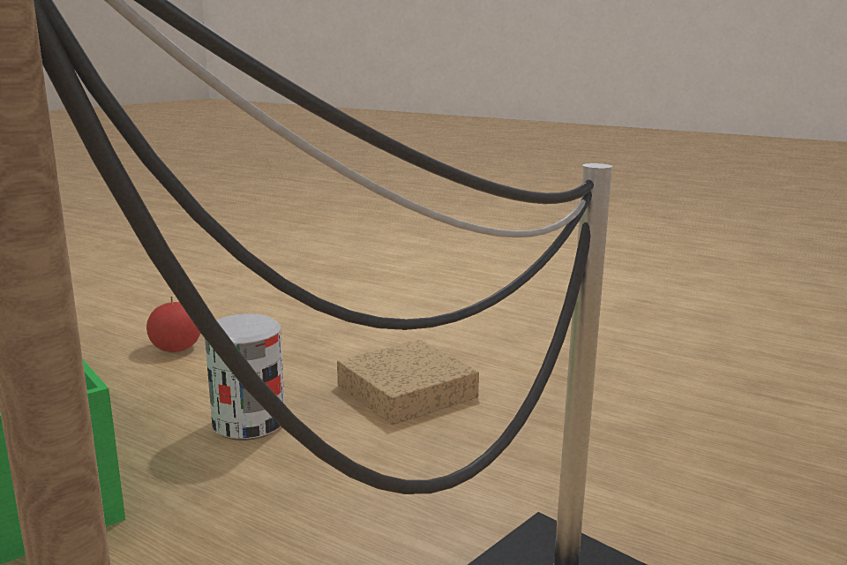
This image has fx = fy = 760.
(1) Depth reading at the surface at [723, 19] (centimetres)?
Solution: 323.8 centimeters
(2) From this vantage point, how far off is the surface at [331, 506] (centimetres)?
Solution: 65.6 centimeters
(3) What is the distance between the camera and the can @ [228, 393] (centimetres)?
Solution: 74.3 centimeters
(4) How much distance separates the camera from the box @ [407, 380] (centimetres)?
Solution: 82.3 centimeters
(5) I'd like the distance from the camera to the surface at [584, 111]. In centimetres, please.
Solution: 366.1 centimeters
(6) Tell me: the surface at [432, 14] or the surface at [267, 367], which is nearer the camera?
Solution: the surface at [267, 367]
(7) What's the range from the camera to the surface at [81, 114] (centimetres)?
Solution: 22.8 centimeters
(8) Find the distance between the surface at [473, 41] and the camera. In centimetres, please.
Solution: 387.8 centimeters
